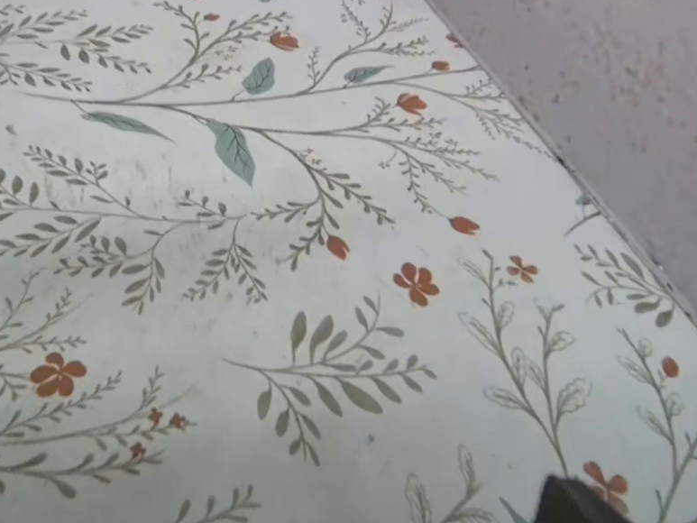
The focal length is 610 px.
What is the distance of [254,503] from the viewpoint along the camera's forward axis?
17.4cm

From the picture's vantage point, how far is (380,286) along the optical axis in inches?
9.08

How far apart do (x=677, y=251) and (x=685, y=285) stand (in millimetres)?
16

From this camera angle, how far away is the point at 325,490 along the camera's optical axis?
18.2 centimetres

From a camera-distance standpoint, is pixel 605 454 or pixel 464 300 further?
pixel 464 300

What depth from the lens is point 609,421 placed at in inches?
8.79

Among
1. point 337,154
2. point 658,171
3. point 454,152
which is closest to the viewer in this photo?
point 337,154

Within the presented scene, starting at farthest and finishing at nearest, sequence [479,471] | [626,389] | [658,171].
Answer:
[658,171] > [626,389] > [479,471]

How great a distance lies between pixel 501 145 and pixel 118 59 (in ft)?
0.620

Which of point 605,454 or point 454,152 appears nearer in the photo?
point 605,454

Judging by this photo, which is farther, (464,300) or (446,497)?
(464,300)

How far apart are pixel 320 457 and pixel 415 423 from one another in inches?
1.30

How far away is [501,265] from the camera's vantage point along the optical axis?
252 millimetres

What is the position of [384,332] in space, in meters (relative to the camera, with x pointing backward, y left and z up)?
(-0.219, -0.010, -0.021)

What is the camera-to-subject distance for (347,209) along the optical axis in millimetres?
249

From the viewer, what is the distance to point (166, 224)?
0.220 metres

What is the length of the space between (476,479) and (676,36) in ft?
0.762

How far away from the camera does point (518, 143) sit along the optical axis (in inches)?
11.95

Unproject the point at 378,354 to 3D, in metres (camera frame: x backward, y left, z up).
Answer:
(-0.213, -0.008, -0.028)

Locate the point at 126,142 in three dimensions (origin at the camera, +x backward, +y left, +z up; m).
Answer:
(-0.240, 0.094, 0.047)

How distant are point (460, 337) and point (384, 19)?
200 millimetres

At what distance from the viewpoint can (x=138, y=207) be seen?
22.1 cm
